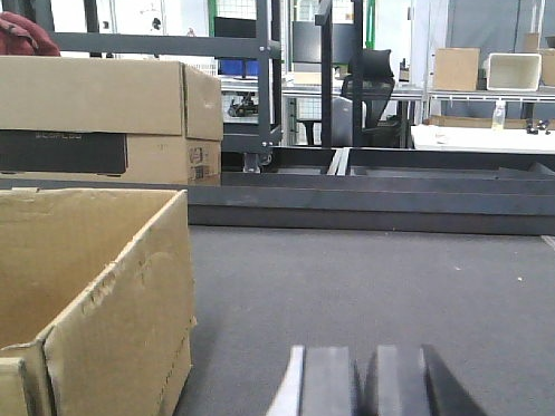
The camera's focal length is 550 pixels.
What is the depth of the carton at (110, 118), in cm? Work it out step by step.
Actual size ≈ 21.5 cm
Edge pixels: (108, 180), (113, 59)
Apparent size = √((113 − 108)² + (180 − 59)²) = 121 px
Distance from the camera = focal length × actual size / apparent size = 550 × 21.5 / 121 = 97.7 cm
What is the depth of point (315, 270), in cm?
86.2
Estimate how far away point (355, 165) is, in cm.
181.5
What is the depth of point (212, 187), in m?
1.017
